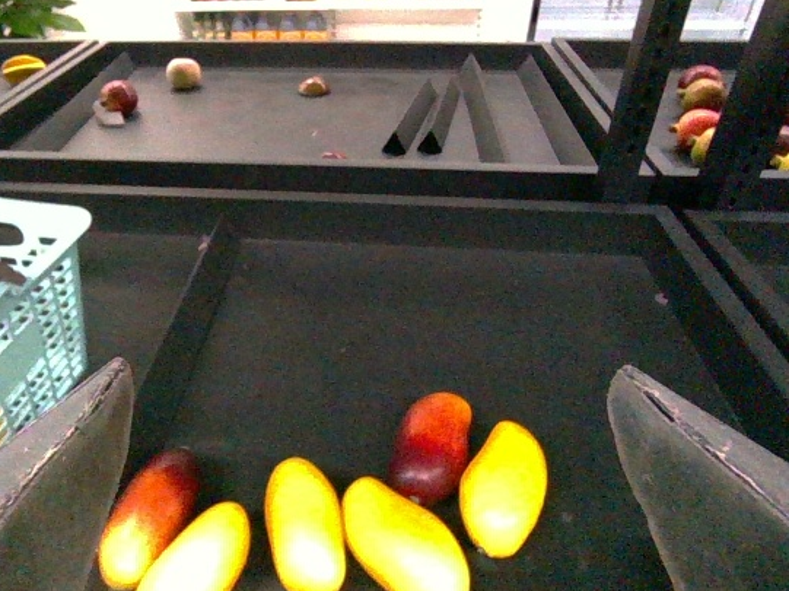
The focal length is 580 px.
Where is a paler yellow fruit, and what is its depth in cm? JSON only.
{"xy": [502, 488], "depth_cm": 47.2}
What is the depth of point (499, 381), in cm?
63.4
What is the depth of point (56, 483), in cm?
7.5
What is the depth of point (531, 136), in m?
1.178
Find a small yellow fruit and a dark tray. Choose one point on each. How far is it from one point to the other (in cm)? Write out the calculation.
Small yellow fruit: at (203, 561), depth: about 42.7 cm
Dark tray: at (499, 145), depth: about 108.2 cm
Gap across the image: about 60.0 cm
Depth gap = 108.2 - 42.7 = 65.5 cm
Straight-line distance = sqrt(gap across the image^2 + depth gap^2) = sqrt(60.0^2 + 65.5^2) = 88.8 cm
